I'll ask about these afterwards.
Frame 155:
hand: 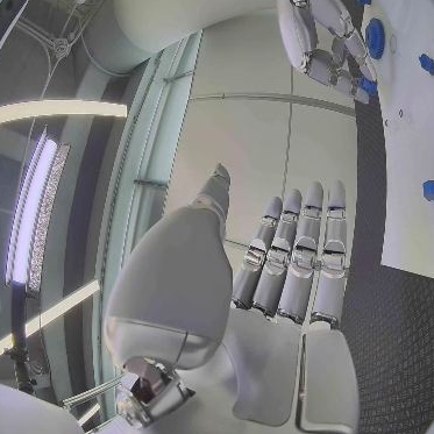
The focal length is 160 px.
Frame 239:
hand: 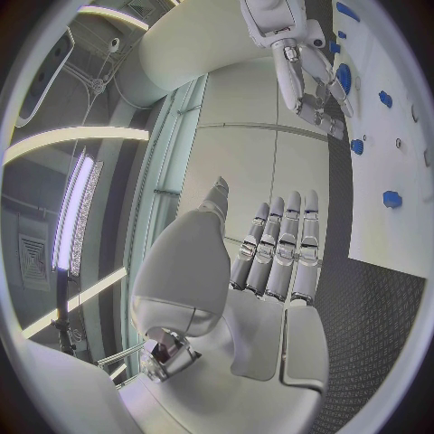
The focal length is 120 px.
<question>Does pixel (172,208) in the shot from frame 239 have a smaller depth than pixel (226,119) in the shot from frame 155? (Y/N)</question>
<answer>N</answer>
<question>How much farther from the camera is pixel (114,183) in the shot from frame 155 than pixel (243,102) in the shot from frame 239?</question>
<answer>26.8 inches</answer>
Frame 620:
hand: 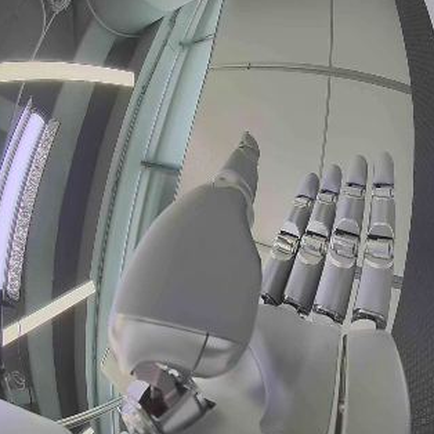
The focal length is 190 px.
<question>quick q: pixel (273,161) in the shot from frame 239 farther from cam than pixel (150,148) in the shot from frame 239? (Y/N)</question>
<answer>N</answer>
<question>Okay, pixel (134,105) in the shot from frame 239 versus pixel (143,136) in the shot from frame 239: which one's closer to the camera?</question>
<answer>pixel (143,136) in the shot from frame 239</answer>
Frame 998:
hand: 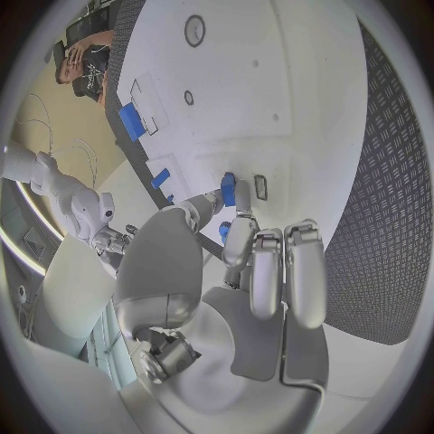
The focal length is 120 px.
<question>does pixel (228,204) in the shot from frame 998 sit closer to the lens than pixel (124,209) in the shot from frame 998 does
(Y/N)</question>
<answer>Y</answer>
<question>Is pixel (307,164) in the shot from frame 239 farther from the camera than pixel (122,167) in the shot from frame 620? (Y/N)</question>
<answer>N</answer>
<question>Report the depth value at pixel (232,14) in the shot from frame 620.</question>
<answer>around 44.2 inches</answer>
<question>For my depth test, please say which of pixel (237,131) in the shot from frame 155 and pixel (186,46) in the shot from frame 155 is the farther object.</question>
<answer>pixel (186,46) in the shot from frame 155</answer>
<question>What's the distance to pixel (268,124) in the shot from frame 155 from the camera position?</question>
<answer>around 38.6 inches</answer>
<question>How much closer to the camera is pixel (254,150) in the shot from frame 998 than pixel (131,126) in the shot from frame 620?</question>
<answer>69.2 inches</answer>
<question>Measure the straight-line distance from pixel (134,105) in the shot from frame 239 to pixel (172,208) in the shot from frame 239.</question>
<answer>around 68.6 inches</answer>
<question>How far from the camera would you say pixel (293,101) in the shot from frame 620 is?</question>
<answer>around 36.0 inches</answer>
